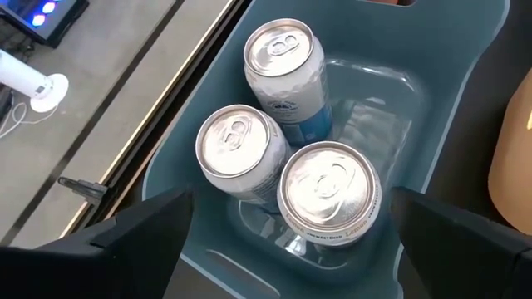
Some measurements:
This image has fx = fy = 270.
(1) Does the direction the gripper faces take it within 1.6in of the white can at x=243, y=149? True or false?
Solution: True
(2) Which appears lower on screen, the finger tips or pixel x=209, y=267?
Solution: Pixel x=209, y=267
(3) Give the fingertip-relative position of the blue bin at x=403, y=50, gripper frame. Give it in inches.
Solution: Right 5.0in / up 2.4in / forward 7.6in
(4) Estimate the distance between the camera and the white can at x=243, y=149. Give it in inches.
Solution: 7.1in
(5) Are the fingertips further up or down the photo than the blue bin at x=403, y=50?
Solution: Down
